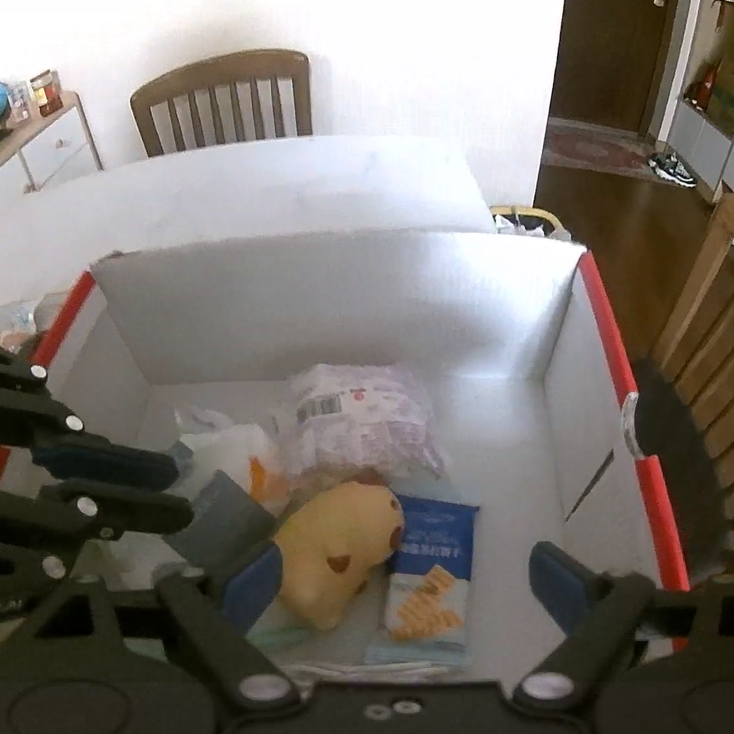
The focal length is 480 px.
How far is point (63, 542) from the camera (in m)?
0.111
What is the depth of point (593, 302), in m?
0.209
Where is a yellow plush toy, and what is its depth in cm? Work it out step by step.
Location: (349, 527)
Endpoints: (293, 513), (369, 572)
Size in pixels = sqrt((369 - 293)^2 + (572 - 513)^2) = 96 px
True size ≈ 4.3 cm
Distance = focal length * true size / size in pixels = 480 * 4.3 / 96 = 21.5 cm
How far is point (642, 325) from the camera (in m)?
1.465
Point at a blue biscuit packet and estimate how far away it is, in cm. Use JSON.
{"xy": [431, 565], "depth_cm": 22.7}
